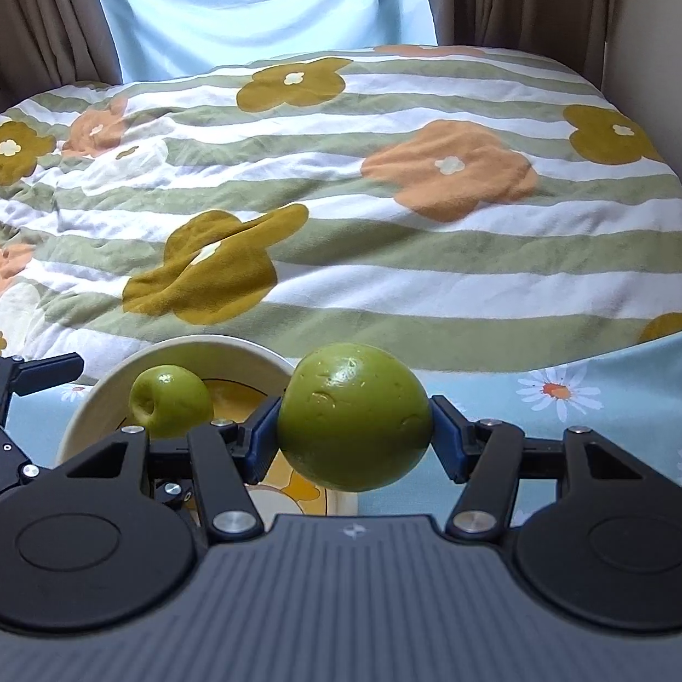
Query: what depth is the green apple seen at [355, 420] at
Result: 10.9 centimeters.
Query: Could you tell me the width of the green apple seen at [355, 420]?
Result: 4.5 centimeters.
